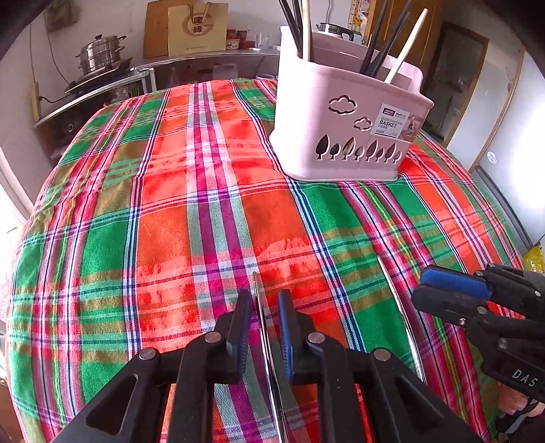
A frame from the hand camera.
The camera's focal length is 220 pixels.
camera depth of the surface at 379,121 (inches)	6.5
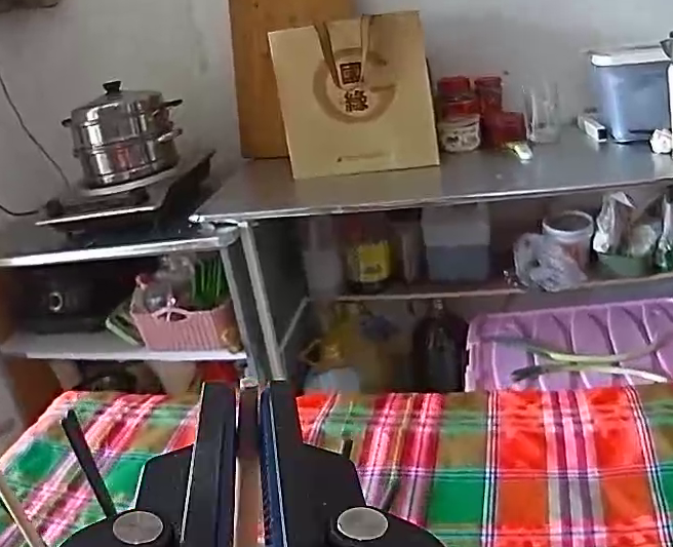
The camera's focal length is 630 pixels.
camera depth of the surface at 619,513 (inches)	16.8
